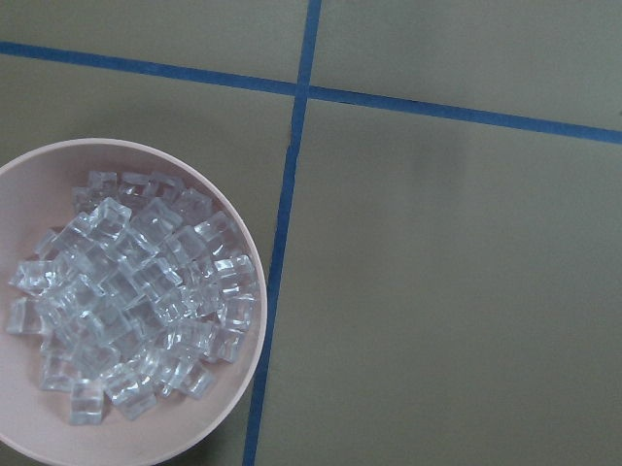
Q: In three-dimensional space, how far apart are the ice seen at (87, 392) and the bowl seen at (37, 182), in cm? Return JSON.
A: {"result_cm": 14.8}
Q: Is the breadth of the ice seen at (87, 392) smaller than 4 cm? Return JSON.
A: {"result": true}
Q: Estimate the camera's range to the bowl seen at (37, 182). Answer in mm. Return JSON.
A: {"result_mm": 291}
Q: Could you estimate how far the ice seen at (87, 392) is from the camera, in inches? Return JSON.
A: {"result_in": 12.3}
